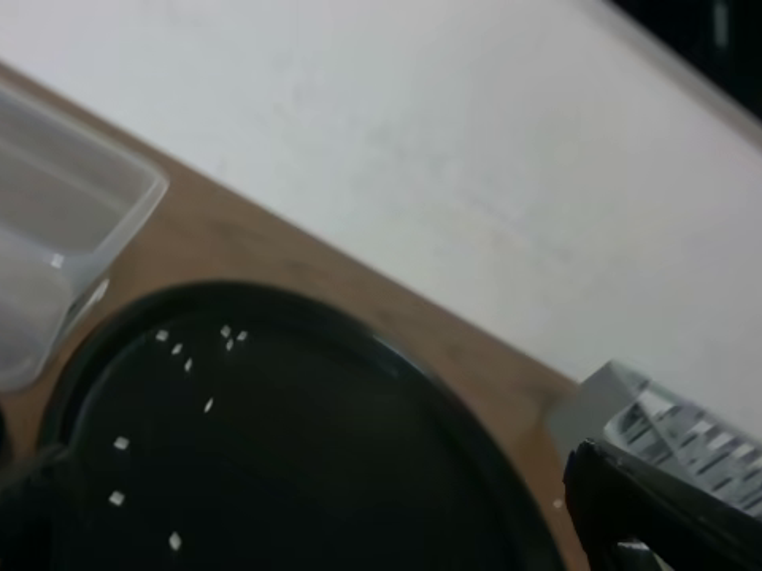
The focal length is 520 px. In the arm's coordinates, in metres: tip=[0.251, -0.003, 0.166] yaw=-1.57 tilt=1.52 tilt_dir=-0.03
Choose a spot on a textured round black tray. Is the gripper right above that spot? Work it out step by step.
Textured round black tray: pixel (310, 460)
Where the gripper would land: below the image
Gap right in the image ~ 0.094 m
Gap up in the image ~ 0.172 m
Image right, in the arm's axes = (cos(yaw), sin(yaw)) = (cos(-1.57), sin(-1.57)) = (0.001, -1.000)
Image up, in the arm's axes = (-sin(yaw), cos(yaw)) = (1.000, 0.001)
Move = gap right * image right + gap up * image up = 0.094 * (0.001, -1.000) + 0.172 * (1.000, 0.001) = (0.172, -0.094) m
New position = tip + move = (0.251, -0.003) + (0.172, -0.094) = (0.423, -0.097) m
Distance to move = sqrt(0.172**2 + (-0.094)**2) = 0.196 m
Lined up (within 0.02 m)? 0.196 >= 0.02, so no
